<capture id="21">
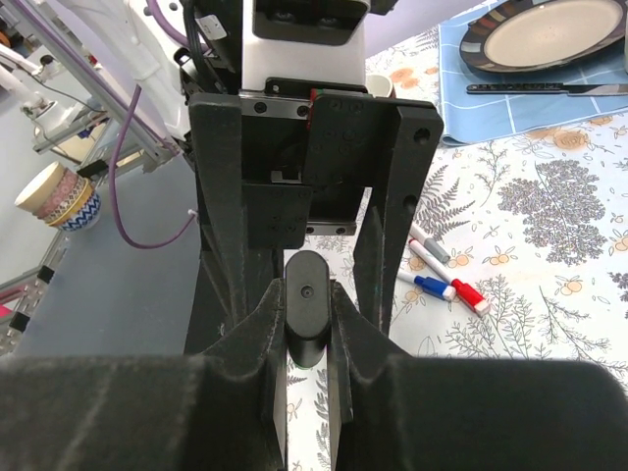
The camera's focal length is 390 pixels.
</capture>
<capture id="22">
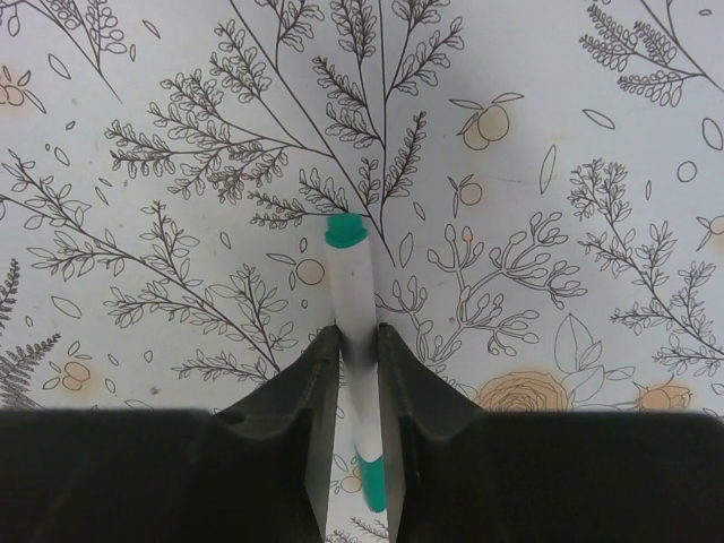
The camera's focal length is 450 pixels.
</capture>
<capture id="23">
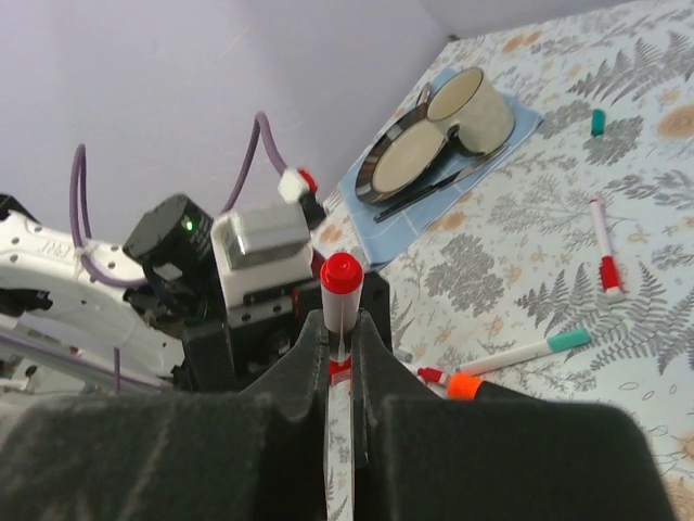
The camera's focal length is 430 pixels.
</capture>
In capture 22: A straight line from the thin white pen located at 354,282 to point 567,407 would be 100 mm long.
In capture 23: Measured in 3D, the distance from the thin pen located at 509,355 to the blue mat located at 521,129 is 321 mm.
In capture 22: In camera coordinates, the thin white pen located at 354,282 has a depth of 135 mm.
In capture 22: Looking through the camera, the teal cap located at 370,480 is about 178 mm away.
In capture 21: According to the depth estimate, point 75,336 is 592 mm from the camera.
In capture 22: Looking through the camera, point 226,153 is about 125 mm away.
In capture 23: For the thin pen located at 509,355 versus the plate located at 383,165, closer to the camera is the thin pen.
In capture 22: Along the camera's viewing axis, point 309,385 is 92 mm out.
